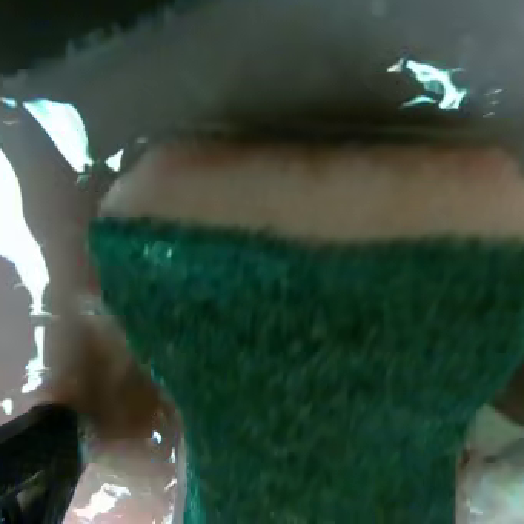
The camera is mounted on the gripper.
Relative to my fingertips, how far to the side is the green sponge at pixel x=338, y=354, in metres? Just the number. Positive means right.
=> 0.003
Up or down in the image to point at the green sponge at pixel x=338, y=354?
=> up
